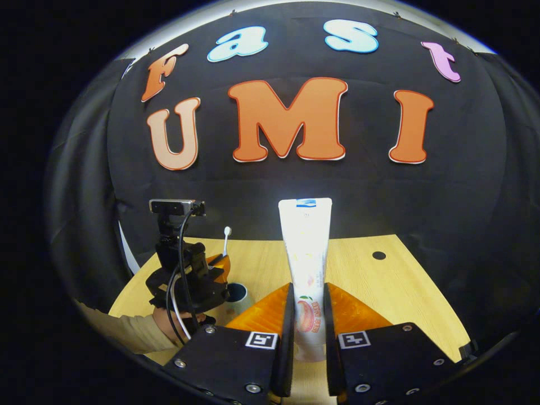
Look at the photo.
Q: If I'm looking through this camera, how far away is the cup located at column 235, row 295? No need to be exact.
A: 41 cm
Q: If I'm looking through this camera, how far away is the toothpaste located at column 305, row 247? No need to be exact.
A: 11 cm
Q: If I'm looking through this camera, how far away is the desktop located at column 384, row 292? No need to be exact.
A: 37 cm
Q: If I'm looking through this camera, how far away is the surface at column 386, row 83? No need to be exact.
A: 37 cm
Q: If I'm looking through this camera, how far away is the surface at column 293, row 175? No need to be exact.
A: 59 cm
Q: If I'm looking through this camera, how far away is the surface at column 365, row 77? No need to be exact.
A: 38 cm
